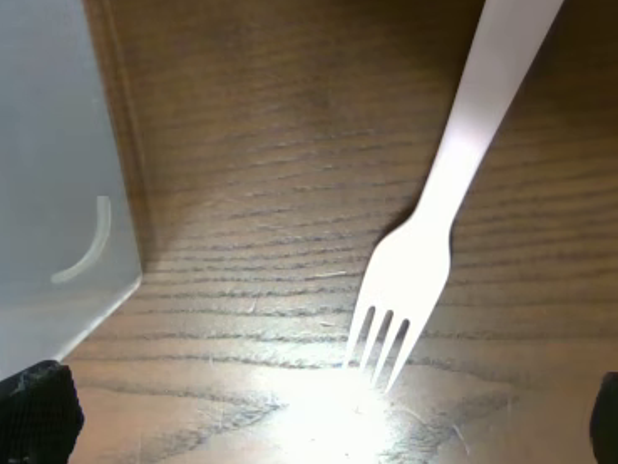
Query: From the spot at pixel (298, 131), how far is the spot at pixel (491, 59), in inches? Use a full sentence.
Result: The segment joining the spot at pixel (298, 131) and the spot at pixel (491, 59) has a length of 2.5 inches.
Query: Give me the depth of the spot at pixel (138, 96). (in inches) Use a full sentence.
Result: The range from the camera to the spot at pixel (138, 96) is 7.2 inches.
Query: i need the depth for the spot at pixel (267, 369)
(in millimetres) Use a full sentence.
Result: From the viewpoint of this photo, the spot at pixel (267, 369) is 199 millimetres away.
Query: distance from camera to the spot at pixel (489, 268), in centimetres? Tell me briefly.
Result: The spot at pixel (489, 268) sits 17.7 centimetres from the camera.
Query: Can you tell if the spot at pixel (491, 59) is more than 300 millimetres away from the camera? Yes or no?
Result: no
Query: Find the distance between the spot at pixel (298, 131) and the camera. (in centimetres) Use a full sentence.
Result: The spot at pixel (298, 131) has a depth from the camera of 17.7 centimetres.
